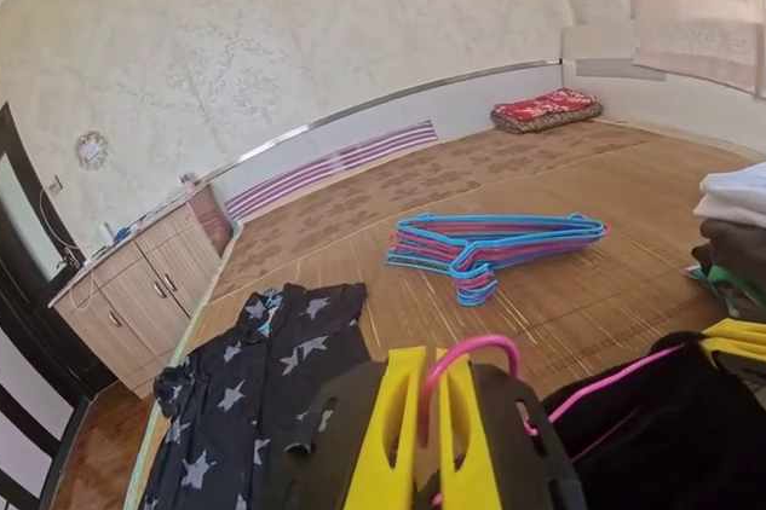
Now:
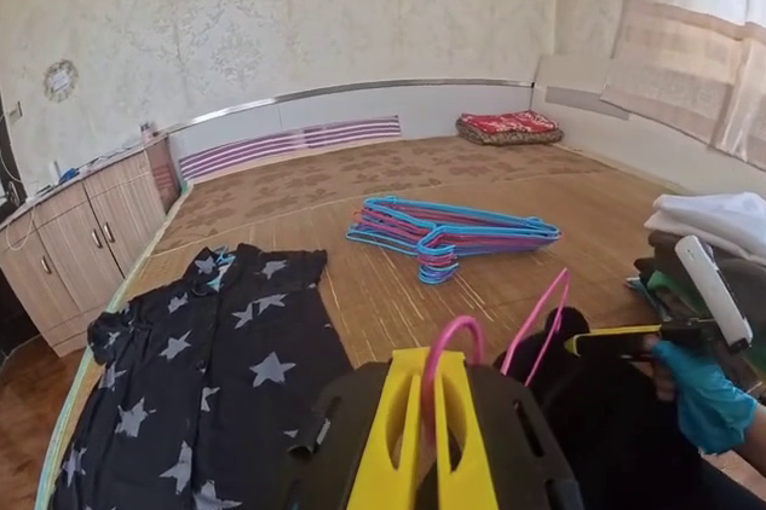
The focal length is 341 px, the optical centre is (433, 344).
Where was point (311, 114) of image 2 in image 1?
[344, 135]
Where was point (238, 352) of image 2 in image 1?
[286, 401]
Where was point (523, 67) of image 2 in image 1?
[546, 44]
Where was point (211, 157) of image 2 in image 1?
[255, 195]
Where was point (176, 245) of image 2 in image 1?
[230, 290]
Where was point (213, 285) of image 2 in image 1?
[263, 331]
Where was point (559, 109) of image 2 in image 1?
[593, 81]
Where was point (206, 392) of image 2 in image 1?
[258, 444]
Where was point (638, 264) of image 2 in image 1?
[696, 253]
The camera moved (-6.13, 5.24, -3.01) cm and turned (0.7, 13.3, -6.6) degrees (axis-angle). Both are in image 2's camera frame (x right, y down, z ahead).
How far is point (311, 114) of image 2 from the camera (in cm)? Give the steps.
Match in image 1: (344, 135)
Lens distortion: too large to triangulate
Estimated depth ~ 148.9 cm
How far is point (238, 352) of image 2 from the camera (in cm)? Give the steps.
Match in image 1: (286, 401)
Lens distortion: too large to triangulate
Estimated depth ~ 49.5 cm
